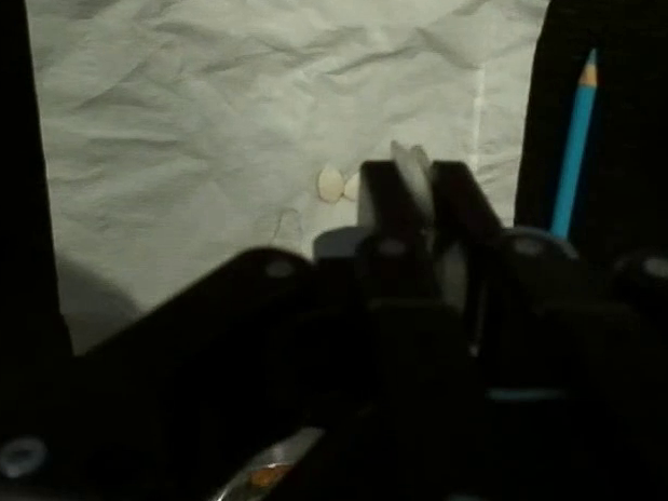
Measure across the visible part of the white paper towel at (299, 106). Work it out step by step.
Physical span ≈ 20.4 cm
Edge pixels: (43, 137), (529, 80)
Span in pixels = √((529 − 43)² + (137 − 80)²) = 489 px
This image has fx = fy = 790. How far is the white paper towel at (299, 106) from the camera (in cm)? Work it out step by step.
Distance = focal length × physical span ÷ span in pixels = 790 × 20.4 ÷ 489 = 33.0 cm
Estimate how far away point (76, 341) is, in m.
0.371
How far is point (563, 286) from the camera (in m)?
0.114
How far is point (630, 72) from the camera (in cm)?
32.3
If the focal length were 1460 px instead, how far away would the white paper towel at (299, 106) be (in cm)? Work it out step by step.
Distance = focal length × physical span ÷ span in pixels = 1460 × 20.4 ÷ 489 = 60.9 cm
